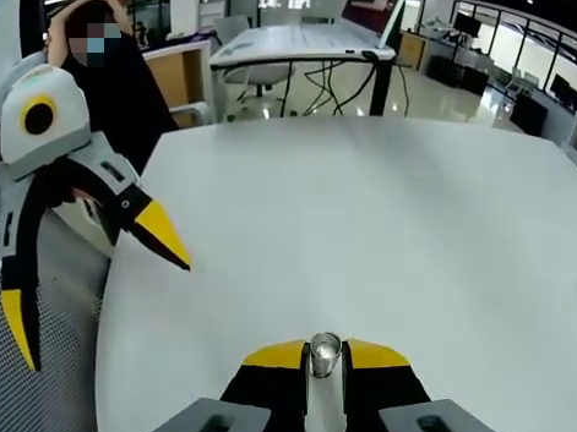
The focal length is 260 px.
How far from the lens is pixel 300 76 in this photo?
2.616 m

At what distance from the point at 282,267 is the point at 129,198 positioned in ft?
0.467

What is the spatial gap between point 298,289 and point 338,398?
0.098 m

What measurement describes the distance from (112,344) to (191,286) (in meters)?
0.098

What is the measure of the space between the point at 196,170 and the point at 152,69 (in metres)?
1.766

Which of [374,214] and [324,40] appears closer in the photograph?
[374,214]

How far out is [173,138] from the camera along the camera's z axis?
411 millimetres

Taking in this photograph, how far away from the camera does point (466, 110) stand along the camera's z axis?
8.629 feet

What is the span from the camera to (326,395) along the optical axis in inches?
5.95

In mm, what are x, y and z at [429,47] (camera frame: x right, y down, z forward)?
(2355, -3039, 3360)

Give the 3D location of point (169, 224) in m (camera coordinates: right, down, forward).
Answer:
(-0.077, 0.005, 0.157)

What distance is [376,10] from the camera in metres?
0.291

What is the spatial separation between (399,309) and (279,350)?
0.147 m

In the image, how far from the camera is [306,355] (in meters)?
0.093

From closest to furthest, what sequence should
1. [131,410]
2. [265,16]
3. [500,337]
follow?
[131,410]
[500,337]
[265,16]

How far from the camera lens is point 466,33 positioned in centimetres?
273.3

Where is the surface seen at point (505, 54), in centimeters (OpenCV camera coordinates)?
(402.9, -326.7, 293.0)

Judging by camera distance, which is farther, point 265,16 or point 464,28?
point 265,16

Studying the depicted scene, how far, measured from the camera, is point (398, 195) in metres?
0.302

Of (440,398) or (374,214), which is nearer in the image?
(440,398)

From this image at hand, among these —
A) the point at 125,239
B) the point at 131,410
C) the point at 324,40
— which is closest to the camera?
the point at 131,410

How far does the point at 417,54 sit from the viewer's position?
11.707ft

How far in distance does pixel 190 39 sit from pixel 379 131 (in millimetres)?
1808
